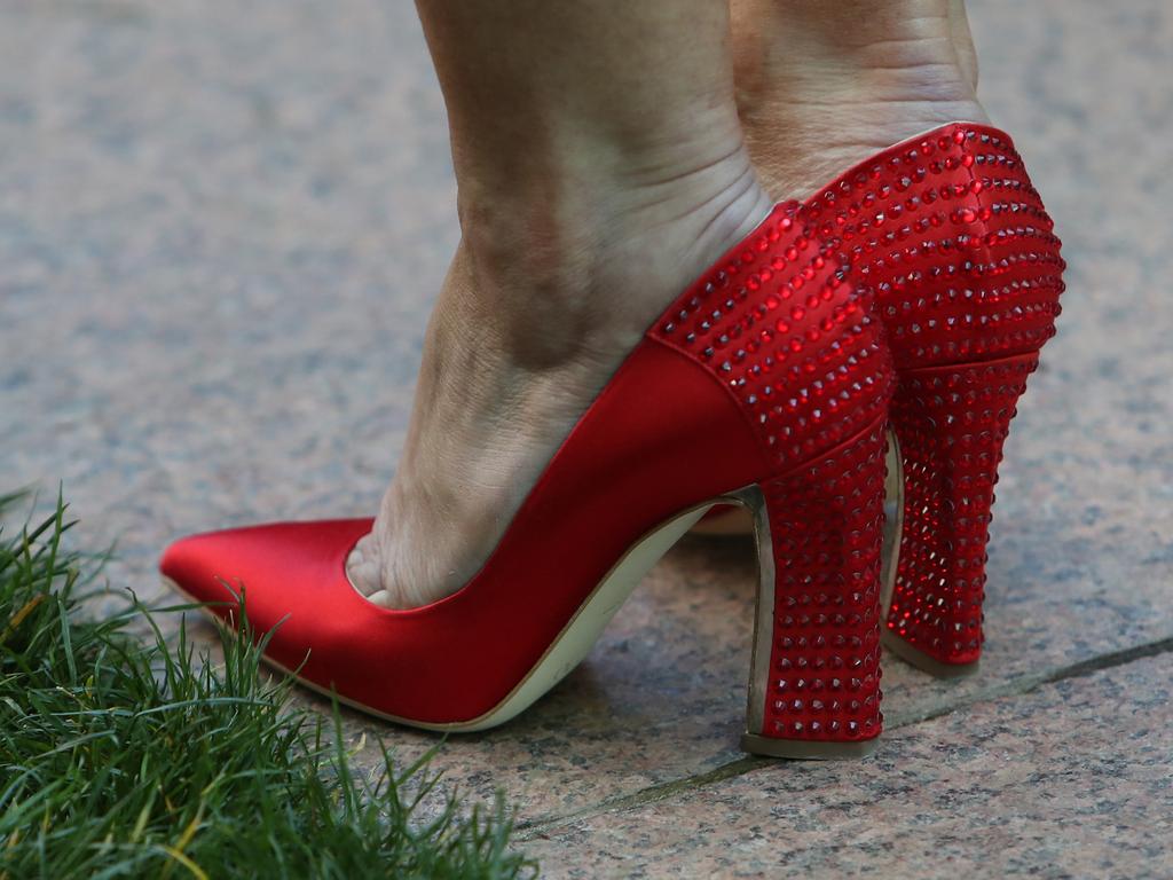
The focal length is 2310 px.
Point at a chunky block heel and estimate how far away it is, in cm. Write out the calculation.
Position in the image: (819, 606)
Edge pixels: (804, 756), (833, 449)
Apparent size = √((833 - 804)² + (756 - 449)²) = 308 px
True size ≈ 9.2 cm
Distance = focal length · true size / apparent size = 2310 · 9.2 / 308 = 69.0 cm
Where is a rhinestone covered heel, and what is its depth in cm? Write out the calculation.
Position in the image: (946, 353)
Edge pixels: (946, 673), (957, 124)
Apparent size = √((957 - 946)² + (673 - 124)²) = 549 px
True size ≈ 17.1 cm
Distance = focal length · true size / apparent size = 2310 · 17.1 / 549 = 72.0 cm
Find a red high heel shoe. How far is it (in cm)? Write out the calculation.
Position in the image: (619, 508)
Edge pixels: (284, 667), (882, 421)
Apparent size = √((882 - 284)² + (667 - 421)²) = 647 px
True size ≈ 19.4 cm
Distance = focal length · true size / apparent size = 2310 · 19.4 / 647 = 69.3 cm
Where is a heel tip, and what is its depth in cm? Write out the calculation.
Position in the image: (808, 747)
Edge pixels: (741, 745), (878, 747)
Apparent size = √((878 - 741)² + (747 - 745)²) = 137 px
True size ≈ 4.2 cm
Distance = focal length · true size / apparent size = 2310 · 4.2 / 137 = 70.8 cm
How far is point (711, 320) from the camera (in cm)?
66.9
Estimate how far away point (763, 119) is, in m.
0.757
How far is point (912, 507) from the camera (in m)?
0.748
